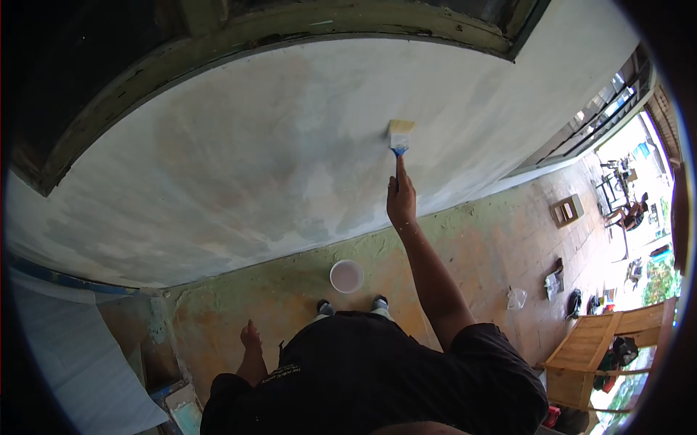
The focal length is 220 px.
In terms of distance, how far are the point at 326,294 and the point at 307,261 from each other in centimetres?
26.4

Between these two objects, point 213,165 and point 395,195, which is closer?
point 213,165

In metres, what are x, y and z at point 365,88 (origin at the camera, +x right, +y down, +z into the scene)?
(0.028, -0.220, 0.330)

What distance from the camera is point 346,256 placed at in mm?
1537

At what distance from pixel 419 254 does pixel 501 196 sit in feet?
6.50

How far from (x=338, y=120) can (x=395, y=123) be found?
13.2cm

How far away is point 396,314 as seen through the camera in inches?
56.31

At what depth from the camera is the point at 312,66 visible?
253 mm

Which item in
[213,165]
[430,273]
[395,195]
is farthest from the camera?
[395,195]

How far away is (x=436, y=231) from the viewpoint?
162.9 centimetres

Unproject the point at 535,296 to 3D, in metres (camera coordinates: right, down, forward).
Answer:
(1.921, 0.799, 1.581)

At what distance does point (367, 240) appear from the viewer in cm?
159.1

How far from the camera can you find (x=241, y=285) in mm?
1354

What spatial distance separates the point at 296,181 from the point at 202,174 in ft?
0.81

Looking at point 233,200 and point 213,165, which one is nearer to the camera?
point 213,165

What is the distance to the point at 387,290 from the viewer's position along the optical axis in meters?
1.49

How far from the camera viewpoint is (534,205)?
1859 mm

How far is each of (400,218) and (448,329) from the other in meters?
0.26

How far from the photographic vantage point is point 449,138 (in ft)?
1.88

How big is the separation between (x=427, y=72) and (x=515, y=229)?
2.12 meters

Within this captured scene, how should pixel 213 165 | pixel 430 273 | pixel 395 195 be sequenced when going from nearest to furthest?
pixel 213 165 < pixel 430 273 < pixel 395 195

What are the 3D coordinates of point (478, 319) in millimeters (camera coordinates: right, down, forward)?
(1114, 860, 1533)
